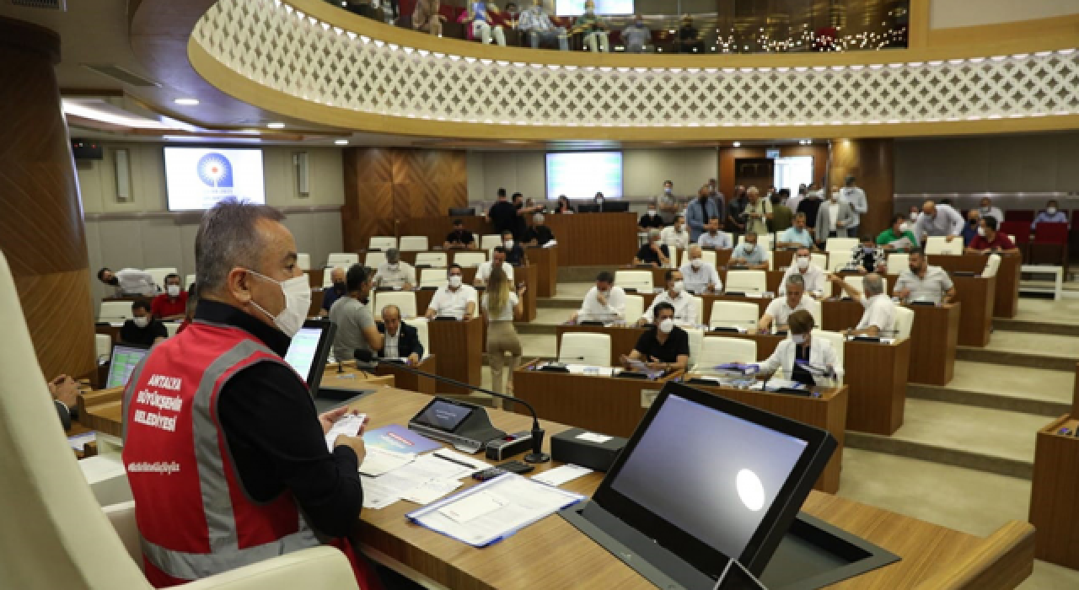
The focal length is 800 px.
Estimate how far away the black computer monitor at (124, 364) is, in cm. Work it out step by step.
Edges: (105, 388), (149, 349)
True size ≈ 30.1 cm
Apparent size = √((149 − 105)² + (388 − 349)²) = 59 px
Distance = focal length × true size ÷ apparent size = 800 × 30.1 ÷ 59 = 408.1 cm
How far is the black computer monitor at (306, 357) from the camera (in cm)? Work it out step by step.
Edges: (332, 323), (310, 391)
True size ≈ 25.3 cm
Apparent size = √((332 − 310)² + (391 − 323)²) = 71 px
Distance = focal length × true size ÷ apparent size = 800 × 25.3 ÷ 71 = 285.1 cm
